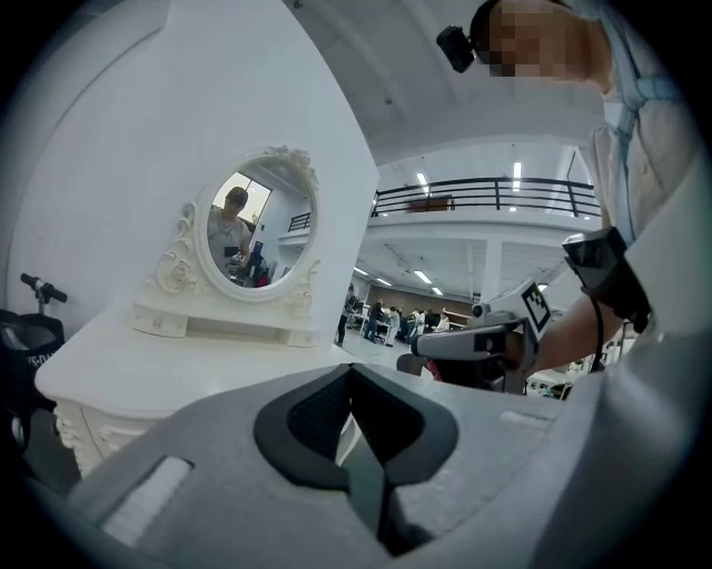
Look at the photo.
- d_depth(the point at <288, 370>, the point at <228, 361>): 0.087 metres
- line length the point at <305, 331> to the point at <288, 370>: 0.238 metres
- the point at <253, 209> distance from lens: 0.601 metres
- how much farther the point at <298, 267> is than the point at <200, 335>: 0.328 metres
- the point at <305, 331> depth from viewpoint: 0.700 metres
